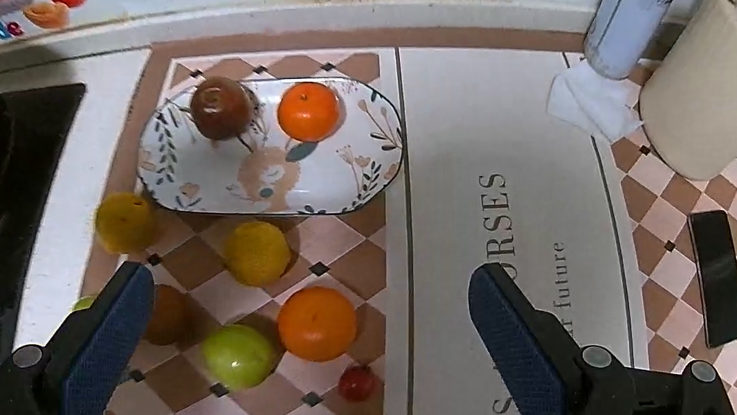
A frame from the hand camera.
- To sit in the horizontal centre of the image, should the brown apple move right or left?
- Right.
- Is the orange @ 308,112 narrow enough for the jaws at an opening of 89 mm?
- Yes.
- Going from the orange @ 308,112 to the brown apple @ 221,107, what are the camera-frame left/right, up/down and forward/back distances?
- Left by 85 mm; up by 7 mm; forward by 6 mm.
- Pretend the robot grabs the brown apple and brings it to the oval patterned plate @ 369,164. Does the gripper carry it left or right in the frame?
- Right.
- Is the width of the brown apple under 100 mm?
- Yes.
